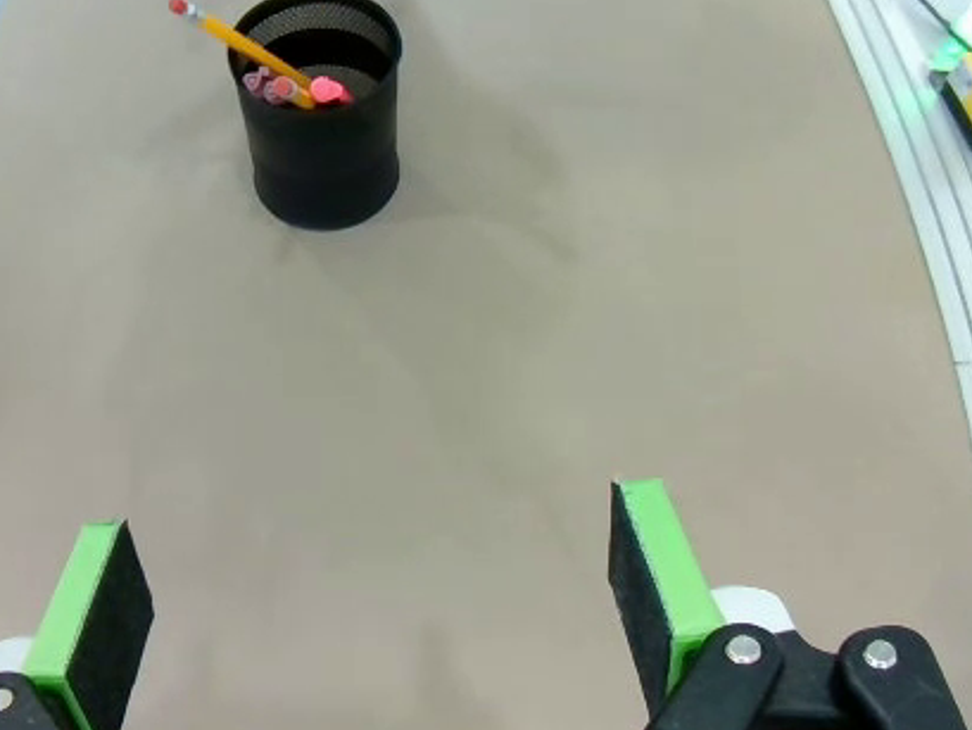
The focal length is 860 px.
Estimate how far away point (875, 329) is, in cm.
42.3
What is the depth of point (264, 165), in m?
0.431
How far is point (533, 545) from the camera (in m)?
0.380
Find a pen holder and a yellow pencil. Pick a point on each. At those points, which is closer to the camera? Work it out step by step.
Pen holder: pixel (324, 160), depth ≈ 40.9 cm
Yellow pencil: pixel (241, 46), depth ≈ 36.9 cm
Compare the depths: 36.9 < 40.9
Closer to the camera: yellow pencil
